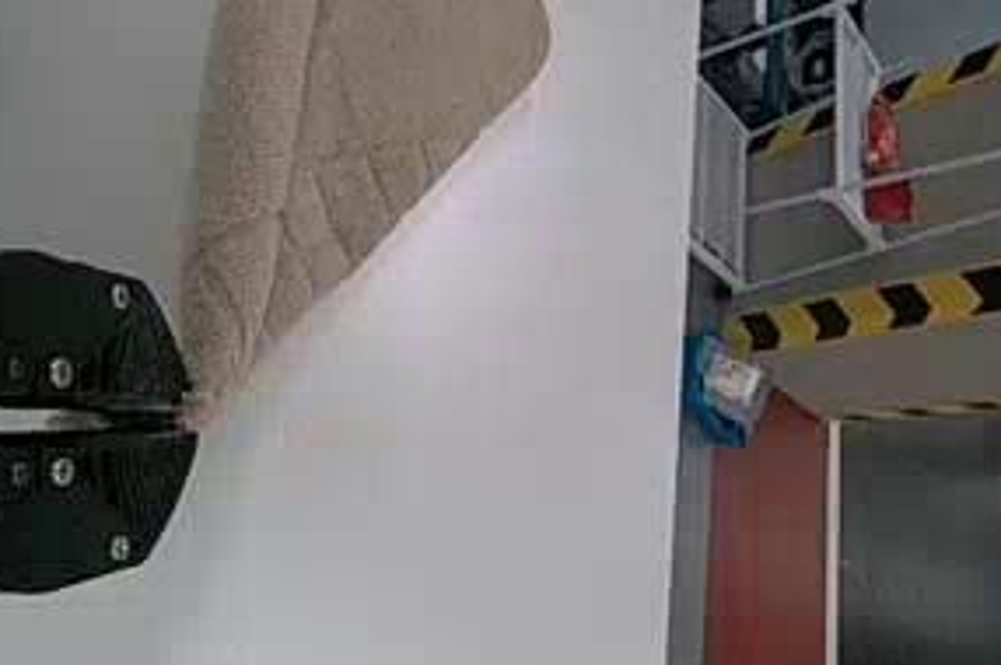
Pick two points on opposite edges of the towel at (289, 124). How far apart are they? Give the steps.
Actual size ≈ 9.8 cm
Endpoints: (210, 50), (393, 222)
Size in pixels = √((393 − 210)² + (222 − 50)²) = 251 px
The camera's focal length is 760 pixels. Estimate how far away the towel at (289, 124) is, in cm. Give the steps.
Depth = focal length × actual size ÷ size in pixels = 760 × 9.8 ÷ 251 = 29.7 cm
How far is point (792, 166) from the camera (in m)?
2.242
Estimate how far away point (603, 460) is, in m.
0.432
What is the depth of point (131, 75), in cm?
26.6
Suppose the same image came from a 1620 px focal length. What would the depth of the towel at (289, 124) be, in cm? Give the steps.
Depth = focal length × actual size ÷ size in pixels = 1620 × 9.8 ÷ 251 = 63.3 cm
